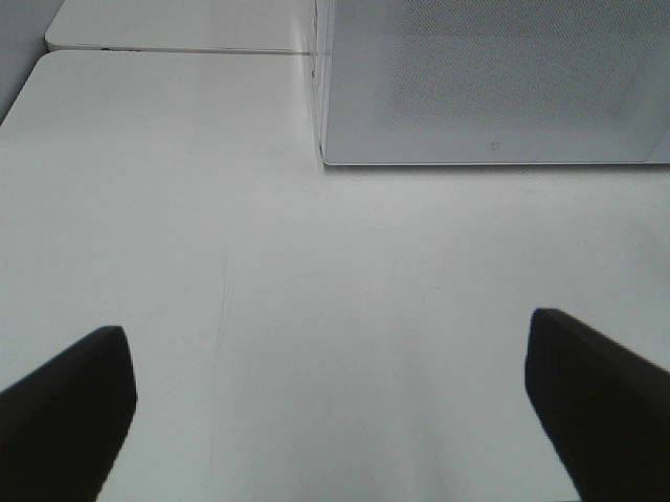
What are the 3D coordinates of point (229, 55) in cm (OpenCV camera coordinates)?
(-13.6, -22.7, 68.4)

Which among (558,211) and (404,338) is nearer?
(404,338)

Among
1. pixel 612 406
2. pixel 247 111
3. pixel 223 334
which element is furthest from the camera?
pixel 247 111

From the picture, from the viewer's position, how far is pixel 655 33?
437 millimetres

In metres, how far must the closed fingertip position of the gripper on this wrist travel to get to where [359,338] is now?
0.289

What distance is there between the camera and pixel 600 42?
0.441 meters

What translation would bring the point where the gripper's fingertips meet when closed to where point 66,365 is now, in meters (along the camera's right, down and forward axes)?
(-0.050, -0.006, -0.024)

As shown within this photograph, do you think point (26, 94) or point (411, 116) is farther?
point (26, 94)

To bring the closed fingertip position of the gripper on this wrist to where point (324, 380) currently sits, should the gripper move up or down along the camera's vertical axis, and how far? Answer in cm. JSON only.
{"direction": "down", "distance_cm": 8.0}

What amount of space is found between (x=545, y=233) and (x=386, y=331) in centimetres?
19.2

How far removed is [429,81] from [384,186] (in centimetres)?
11.4

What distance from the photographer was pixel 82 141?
21.76 inches

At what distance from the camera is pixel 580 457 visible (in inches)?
4.01

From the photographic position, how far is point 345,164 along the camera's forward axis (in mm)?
520

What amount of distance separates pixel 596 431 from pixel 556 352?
0.055 ft

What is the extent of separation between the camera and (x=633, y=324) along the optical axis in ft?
1.387

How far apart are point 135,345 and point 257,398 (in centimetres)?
10.3

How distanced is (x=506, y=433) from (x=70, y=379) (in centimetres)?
33.2

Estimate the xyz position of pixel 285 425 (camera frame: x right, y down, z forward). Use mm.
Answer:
(-33, 135, 355)

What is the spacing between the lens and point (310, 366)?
38.5 centimetres

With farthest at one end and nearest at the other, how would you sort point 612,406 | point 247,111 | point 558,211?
point 247,111 > point 558,211 > point 612,406

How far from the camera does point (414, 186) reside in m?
0.524

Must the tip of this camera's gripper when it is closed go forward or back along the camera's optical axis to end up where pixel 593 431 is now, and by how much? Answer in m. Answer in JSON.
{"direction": "back", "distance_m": 0.024}

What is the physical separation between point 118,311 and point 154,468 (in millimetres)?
130

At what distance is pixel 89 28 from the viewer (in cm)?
71.4

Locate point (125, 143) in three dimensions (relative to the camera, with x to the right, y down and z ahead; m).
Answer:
(-0.221, -0.090, 0.553)

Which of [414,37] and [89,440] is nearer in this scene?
[89,440]
